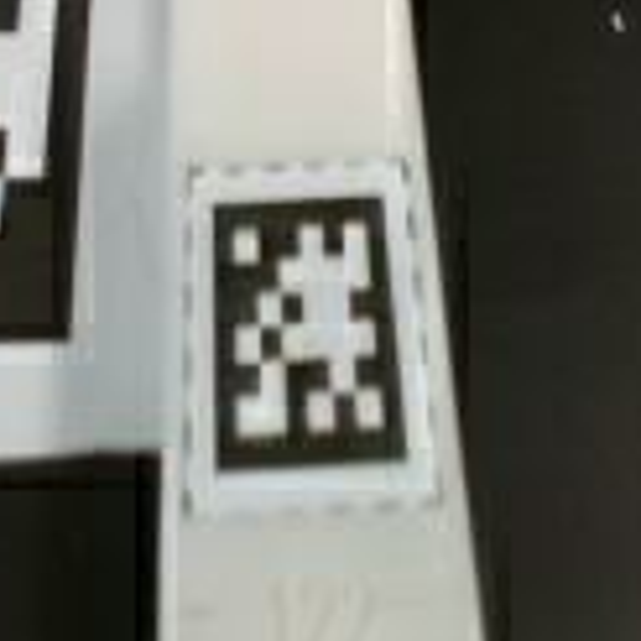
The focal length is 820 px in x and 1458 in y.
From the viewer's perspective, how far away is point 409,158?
0.084 metres

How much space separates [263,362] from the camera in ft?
0.243

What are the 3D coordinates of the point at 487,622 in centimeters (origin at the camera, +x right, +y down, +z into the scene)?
(2.2, 2.3, 11.2)

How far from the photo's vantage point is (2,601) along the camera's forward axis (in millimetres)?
105

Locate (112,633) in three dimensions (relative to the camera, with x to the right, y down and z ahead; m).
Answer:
(-0.027, 0.023, 0.105)

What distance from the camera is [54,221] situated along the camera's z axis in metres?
0.125

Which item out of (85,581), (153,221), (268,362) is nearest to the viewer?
(268,362)

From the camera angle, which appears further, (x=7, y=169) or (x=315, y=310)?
(x=7, y=169)

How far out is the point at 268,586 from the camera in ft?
0.220

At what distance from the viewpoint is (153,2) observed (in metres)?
0.143

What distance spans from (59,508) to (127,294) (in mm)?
22

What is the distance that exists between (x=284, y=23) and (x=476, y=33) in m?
0.069

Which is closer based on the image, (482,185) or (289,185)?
(289,185)

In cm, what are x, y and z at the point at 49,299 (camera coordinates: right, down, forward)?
(-4.0, -0.2, 12.0)

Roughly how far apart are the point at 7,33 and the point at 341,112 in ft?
0.254

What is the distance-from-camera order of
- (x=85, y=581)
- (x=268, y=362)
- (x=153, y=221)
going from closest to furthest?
(x=268, y=362) < (x=85, y=581) < (x=153, y=221)

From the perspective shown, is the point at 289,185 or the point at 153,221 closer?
the point at 289,185

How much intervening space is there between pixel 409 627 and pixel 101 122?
85 mm

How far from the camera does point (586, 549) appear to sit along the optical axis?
0.117 meters

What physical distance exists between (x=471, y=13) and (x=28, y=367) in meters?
0.085

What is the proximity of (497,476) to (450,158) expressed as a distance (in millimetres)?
34

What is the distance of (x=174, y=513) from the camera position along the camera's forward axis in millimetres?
69

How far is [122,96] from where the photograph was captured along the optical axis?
13.5 centimetres
